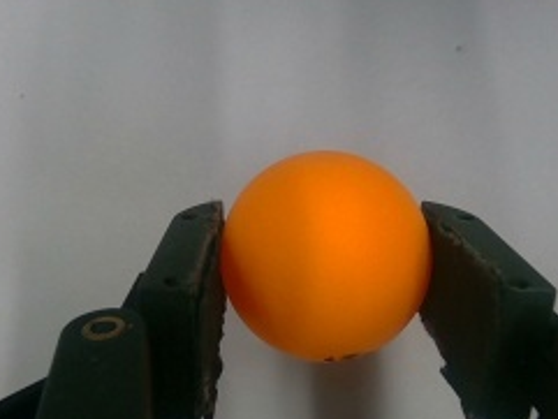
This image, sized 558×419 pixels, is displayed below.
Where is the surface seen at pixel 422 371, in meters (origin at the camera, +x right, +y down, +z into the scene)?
(0.038, 0.043, 0.133)

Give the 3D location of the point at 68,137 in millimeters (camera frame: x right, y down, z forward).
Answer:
(-66, -23, 157)

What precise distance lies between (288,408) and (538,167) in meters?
0.10

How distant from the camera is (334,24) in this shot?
0.514ft

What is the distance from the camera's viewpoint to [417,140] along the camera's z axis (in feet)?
0.48

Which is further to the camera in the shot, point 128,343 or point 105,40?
point 105,40

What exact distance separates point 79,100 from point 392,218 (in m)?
0.12

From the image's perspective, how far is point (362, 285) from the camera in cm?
7.3

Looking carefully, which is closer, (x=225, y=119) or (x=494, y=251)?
(x=494, y=251)

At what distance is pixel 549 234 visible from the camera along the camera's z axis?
0.14 meters

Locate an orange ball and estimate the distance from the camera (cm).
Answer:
[325,248], 7.2 cm

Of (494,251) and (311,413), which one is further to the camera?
(311,413)

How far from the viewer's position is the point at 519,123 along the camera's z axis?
0.14 m

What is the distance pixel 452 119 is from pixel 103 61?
111 mm

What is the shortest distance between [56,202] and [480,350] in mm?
128

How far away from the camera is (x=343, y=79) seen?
15.2 centimetres

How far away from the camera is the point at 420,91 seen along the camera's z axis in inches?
5.89

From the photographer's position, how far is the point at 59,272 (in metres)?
0.15
